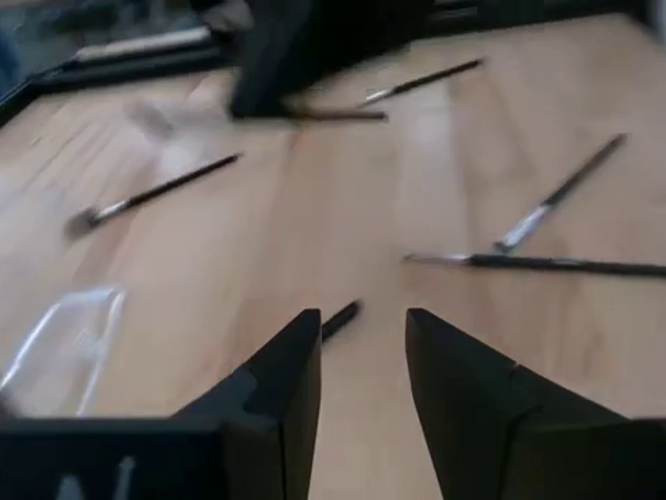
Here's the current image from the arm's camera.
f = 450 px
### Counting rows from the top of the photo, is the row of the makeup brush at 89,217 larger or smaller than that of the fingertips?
smaller

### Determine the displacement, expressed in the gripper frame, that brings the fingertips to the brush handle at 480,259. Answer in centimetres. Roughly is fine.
right 8, down 3, forward 14

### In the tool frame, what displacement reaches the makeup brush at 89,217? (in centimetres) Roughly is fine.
left 20, down 4, forward 25

